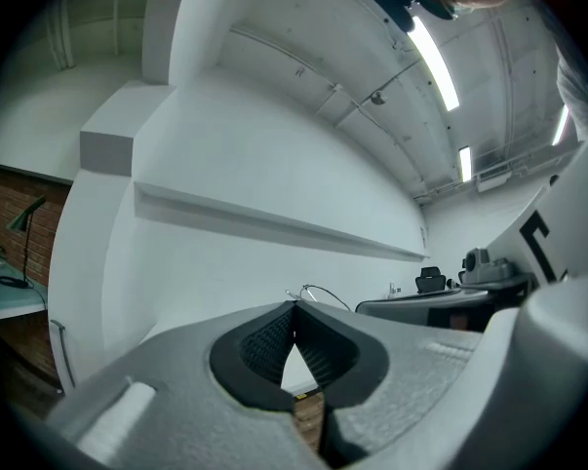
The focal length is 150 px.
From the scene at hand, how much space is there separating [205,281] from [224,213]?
0.440m

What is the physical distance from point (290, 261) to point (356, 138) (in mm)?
2196

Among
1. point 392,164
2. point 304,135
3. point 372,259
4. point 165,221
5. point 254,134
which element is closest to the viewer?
point 165,221

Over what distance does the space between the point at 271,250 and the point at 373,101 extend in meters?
1.931

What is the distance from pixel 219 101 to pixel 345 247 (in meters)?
1.768

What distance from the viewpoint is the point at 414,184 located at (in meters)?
2.808

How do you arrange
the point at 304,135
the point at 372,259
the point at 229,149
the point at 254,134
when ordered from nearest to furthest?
the point at 229,149
the point at 254,134
the point at 304,135
the point at 372,259

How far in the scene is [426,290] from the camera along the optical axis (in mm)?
1733

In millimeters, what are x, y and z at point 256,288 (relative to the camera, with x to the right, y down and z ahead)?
(-240, 345, 912)

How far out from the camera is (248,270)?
2.987ft

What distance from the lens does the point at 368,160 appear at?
6.669 feet

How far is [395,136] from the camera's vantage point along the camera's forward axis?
194.4cm

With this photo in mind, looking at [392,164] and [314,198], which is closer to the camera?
[314,198]

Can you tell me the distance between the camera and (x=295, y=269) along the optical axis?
3.591ft

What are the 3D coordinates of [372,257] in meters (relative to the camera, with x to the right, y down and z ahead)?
(0.965, 0.290, 1.681)

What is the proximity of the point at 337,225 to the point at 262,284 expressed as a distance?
30.06 inches

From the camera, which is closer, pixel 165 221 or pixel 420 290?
pixel 165 221

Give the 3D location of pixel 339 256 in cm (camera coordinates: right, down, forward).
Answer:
(44.2, 21.4, 137.6)

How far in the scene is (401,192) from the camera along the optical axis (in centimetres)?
264.8

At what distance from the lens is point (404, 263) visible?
2246 mm

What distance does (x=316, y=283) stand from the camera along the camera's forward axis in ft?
3.824

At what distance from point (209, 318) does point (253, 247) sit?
0.513 metres

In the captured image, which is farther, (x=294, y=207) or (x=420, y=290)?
(x=420, y=290)
